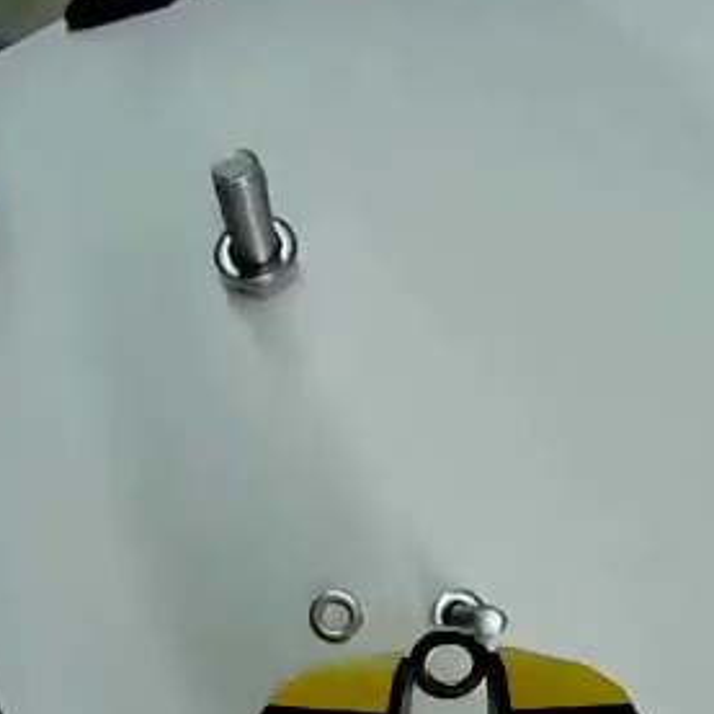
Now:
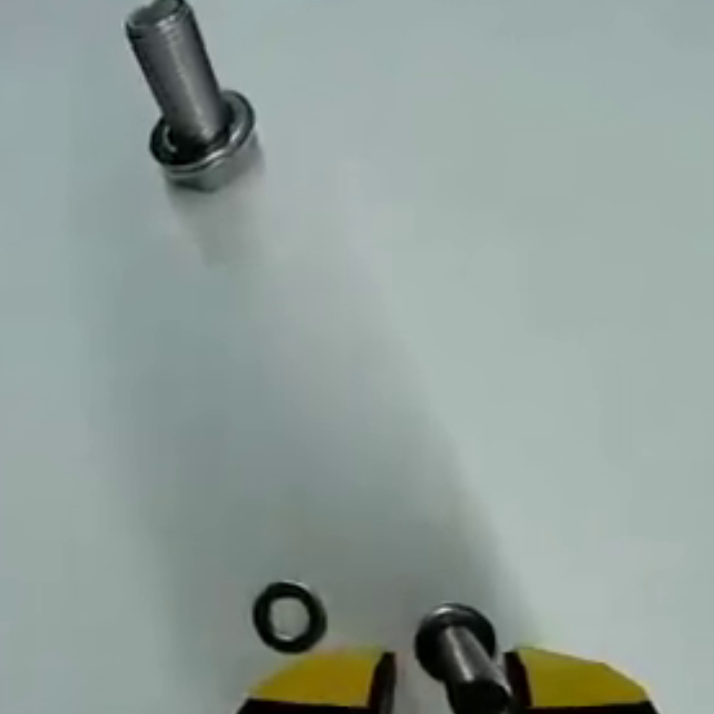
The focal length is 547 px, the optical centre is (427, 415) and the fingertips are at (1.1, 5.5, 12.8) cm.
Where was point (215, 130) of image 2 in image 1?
[268, 254]
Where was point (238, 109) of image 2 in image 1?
[285, 236]
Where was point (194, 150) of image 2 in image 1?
[250, 269]
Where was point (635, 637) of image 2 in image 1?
[615, 636]
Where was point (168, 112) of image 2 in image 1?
[234, 237]
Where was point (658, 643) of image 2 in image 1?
[639, 643]
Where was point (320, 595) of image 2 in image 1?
[359, 603]
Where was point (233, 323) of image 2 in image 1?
[287, 406]
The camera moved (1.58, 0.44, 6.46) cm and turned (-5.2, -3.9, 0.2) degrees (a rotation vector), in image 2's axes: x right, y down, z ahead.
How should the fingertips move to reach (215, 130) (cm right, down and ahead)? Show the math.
Match in image 1: (268, 254)
Lens distortion: too large to triangulate
Depth ~ 14.9 cm
Right of the camera ~ -6.8 cm
Down from the camera ~ -9.2 cm
Offset = (right, down, depth) - fingertips = (-6.8, -9.2, 14.9) - (1.1, 5.5, 12.8) = (-7.9, -14.7, 2.1) cm
Between the fingers? no
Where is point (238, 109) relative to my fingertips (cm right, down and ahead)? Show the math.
Match in image 1: (285, 236)
Lens distortion: too large to triangulate
Depth ~ 15.4 cm
Right of the camera ~ -6.3 cm
Down from the camera ~ -10.2 cm
Offset = (right, down, depth) - fingertips = (-6.3, -10.2, 15.4) - (1.1, 5.5, 12.8) = (-7.4, -15.7, 2.6) cm
Between the fingers? no
